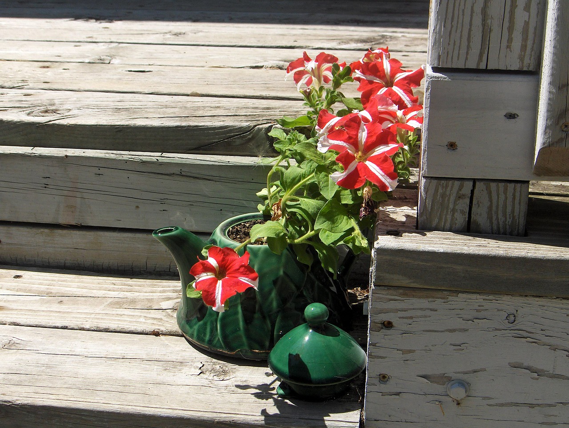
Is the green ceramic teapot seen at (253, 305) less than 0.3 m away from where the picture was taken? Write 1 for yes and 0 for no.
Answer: 0
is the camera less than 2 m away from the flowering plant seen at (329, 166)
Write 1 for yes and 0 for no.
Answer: 1
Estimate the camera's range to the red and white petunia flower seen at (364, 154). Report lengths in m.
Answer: About 0.715 m.
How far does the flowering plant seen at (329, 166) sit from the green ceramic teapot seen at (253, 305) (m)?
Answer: About 0.156 m.
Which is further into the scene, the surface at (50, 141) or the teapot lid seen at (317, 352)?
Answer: The surface at (50, 141).
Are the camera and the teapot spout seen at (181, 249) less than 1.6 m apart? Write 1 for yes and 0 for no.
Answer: 1
